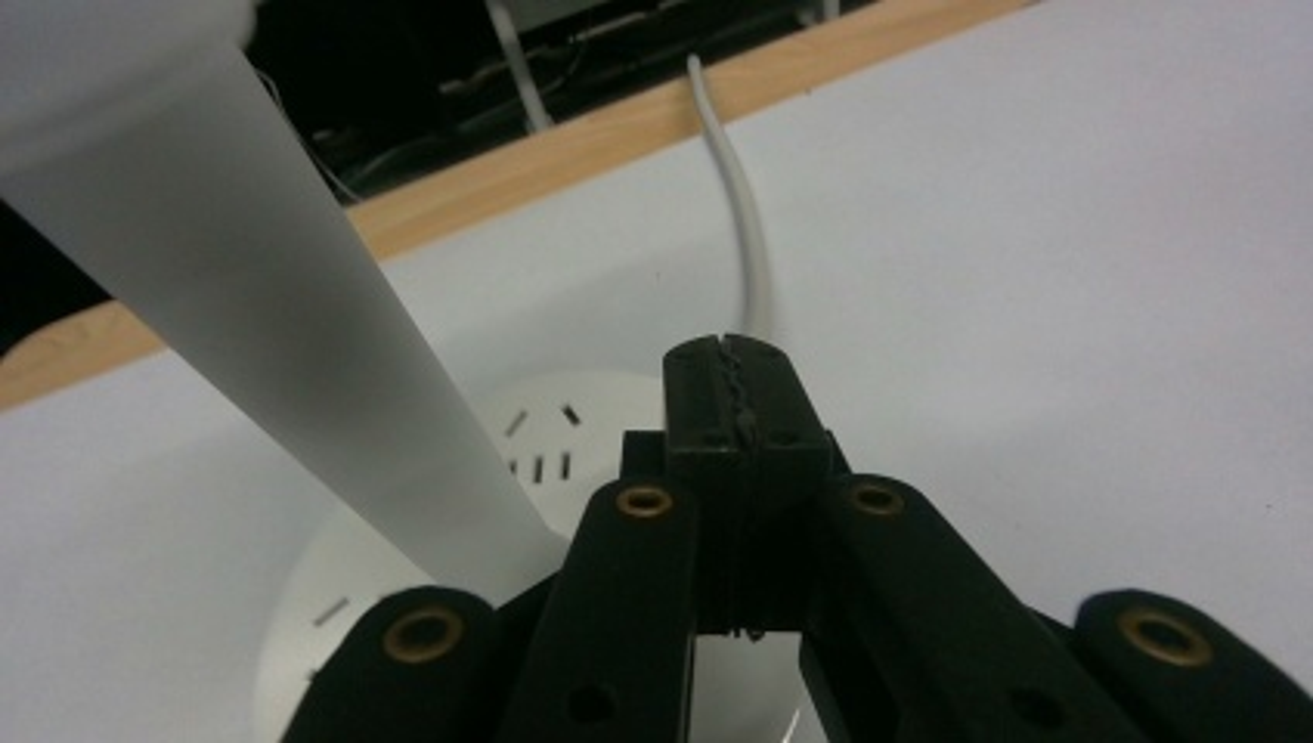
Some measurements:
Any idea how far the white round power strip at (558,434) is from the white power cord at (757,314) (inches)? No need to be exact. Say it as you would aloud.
three inches
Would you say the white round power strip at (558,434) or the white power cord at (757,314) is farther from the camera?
the white power cord
